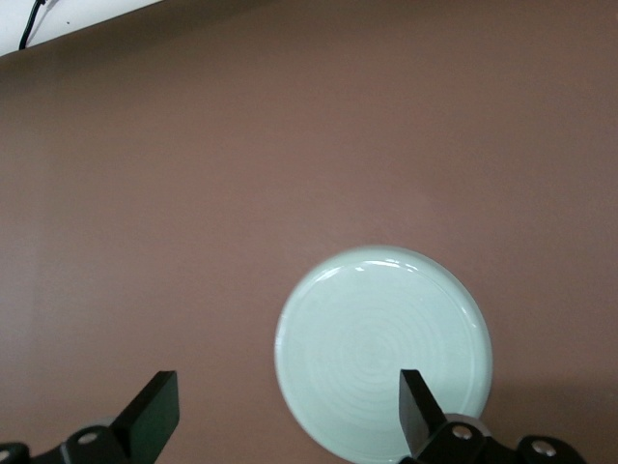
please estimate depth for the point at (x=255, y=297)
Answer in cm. The camera is 35.3 centimeters from the point at (x=255, y=297).
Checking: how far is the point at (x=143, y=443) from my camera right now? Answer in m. Its depth is about 0.120 meters.
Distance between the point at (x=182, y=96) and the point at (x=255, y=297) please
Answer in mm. 247 millimeters
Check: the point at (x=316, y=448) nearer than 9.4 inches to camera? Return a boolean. false
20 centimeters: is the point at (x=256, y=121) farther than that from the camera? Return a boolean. true
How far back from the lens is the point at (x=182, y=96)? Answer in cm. Looks like 42.4 centimeters.
